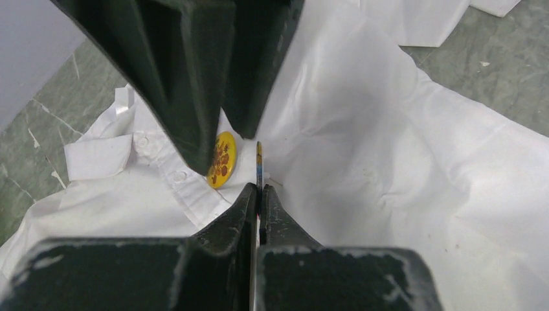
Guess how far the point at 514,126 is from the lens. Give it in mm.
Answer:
Roughly 197 mm.
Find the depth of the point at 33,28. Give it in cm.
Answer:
Somewhere near 39.0 cm.
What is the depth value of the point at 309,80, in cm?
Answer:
Roughly 24.3 cm from the viewpoint.
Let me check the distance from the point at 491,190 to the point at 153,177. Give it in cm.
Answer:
The distance is about 28.6 cm.
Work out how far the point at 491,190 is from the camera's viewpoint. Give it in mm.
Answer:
It's roughly 186 mm from the lens.
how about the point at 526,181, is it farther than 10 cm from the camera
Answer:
yes
